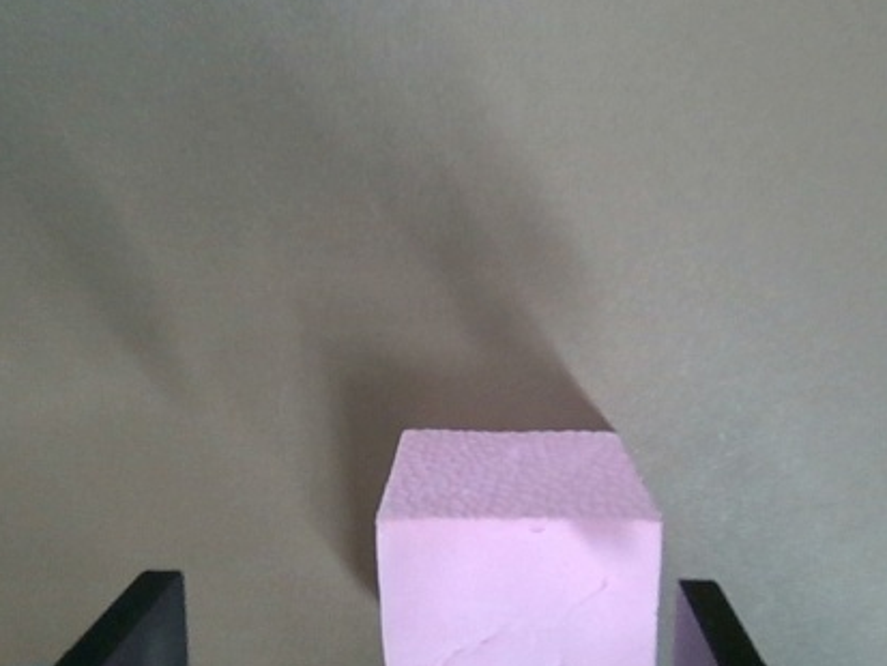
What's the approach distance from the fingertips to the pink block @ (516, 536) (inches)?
0.4
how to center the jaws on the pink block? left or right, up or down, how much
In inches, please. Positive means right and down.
(0.7, -0.5)
